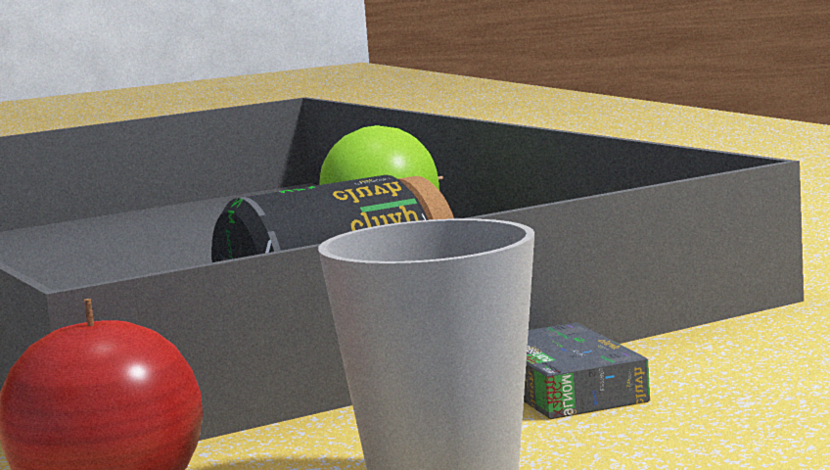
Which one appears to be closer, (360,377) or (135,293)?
(360,377)

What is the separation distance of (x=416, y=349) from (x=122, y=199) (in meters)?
0.757

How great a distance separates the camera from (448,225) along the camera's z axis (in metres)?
0.640

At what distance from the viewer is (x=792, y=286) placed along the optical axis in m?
0.853

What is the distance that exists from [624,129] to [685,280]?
76.9 centimetres

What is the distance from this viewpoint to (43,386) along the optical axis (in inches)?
23.25

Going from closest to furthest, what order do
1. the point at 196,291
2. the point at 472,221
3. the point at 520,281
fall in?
1. the point at 520,281
2. the point at 472,221
3. the point at 196,291

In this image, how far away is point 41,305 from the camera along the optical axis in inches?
26.28

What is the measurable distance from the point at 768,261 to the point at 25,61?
174.7 centimetres

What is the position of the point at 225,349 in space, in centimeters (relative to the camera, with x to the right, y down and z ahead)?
(-8.1, 4.9, 70.0)

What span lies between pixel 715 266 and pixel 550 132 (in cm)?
23.6

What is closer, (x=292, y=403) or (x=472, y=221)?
(x=472, y=221)

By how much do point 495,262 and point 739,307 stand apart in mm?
299

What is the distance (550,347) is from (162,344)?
0.633 feet

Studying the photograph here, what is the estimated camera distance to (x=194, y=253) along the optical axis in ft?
3.622

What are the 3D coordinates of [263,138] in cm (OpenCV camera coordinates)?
(-12.5, -8.0, 134.5)

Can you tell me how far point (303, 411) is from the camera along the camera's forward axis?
28.44 inches

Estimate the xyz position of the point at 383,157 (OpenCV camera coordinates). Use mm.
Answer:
(-20, -49, 1027)

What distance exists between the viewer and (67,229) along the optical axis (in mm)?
1235

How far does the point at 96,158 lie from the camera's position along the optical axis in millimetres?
1278

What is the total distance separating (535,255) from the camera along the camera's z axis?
0.772 m

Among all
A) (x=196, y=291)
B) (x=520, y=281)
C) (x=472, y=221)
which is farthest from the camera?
(x=196, y=291)

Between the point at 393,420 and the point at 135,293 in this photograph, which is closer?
the point at 393,420
